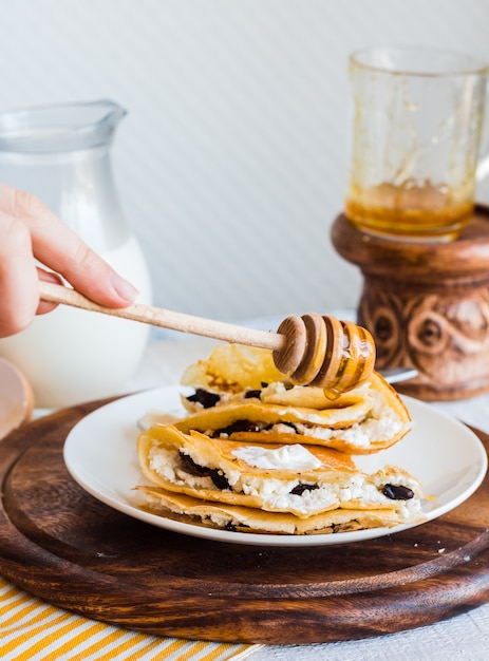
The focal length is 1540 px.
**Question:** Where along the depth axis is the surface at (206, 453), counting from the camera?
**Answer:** About 27.2 in.

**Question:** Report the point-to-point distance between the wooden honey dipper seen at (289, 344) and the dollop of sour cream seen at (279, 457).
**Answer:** About 2.1 in.

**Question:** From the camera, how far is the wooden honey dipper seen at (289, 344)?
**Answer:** About 26.9 in.

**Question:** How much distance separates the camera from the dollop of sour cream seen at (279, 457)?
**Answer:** About 27.3 in.

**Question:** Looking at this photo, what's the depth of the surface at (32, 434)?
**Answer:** About 33.1 in.

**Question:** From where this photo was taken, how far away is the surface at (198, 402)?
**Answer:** About 30.3 in.

